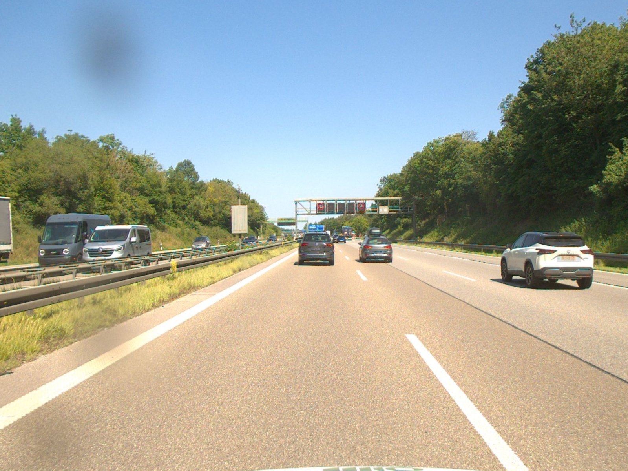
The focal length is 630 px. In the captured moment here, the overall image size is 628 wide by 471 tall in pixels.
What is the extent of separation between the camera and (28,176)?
6577 cm

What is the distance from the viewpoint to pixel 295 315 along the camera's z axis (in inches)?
478

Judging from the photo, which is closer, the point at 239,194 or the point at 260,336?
the point at 260,336

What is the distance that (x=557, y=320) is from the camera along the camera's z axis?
11442 millimetres

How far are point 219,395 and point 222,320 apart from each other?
5.41m

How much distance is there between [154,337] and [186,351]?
128 centimetres

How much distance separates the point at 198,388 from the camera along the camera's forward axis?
6.39 m

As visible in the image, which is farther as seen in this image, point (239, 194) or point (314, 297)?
point (239, 194)

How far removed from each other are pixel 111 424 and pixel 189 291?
11.5m

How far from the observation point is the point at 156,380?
21.9 feet

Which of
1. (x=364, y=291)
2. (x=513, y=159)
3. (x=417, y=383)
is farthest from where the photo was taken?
(x=513, y=159)

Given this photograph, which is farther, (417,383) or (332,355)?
(332,355)

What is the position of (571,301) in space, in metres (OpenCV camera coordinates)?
(6.09, 1.48, 14.76)

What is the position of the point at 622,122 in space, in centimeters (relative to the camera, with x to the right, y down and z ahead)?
(2285, -798, 4601)

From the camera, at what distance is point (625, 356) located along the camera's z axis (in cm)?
796

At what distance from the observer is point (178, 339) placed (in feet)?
30.4

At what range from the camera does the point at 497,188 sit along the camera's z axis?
7829 centimetres

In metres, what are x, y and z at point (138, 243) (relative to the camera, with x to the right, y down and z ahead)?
(-8.28, 0.34, 30.33)

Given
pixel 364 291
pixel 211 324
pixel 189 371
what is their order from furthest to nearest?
1. pixel 364 291
2. pixel 211 324
3. pixel 189 371

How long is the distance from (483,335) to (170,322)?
524cm

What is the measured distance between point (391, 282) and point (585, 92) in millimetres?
34059

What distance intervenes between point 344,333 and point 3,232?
95.0 feet

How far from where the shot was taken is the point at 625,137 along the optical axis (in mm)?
42826
